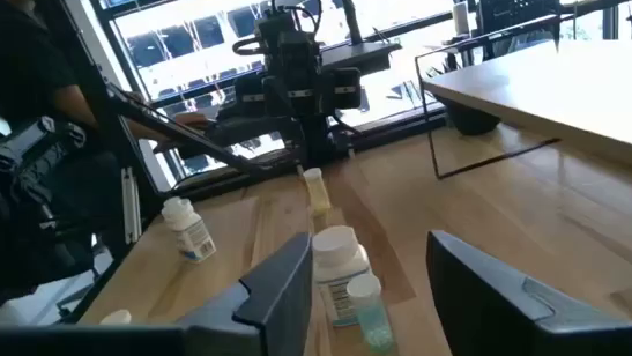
Let me know how far beyond the surface at column 551, row 84 the surface at column 186, row 172 sits along the viewing direction. Don't use digits. twenty-three inches
hey which is further back, the surface at column 588, row 273 or the surface at column 486, row 0 the surface at column 486, row 0
Along the viewing direction, how far away is the surface at column 117, row 2? Don't use digits. one hundred twenty-three inches
I need to know which of the surface at column 626, row 153 and the surface at column 110, row 319 is farther from the camera. the surface at column 110, row 319
From the surface at column 551, row 84, how far is the surface at column 117, row 2? Don't use digits. one hundred forty-one inches
For the log: distance between the surface at column 186, row 172 and the surface at column 588, row 273? Don't use digits. thirty-two inches
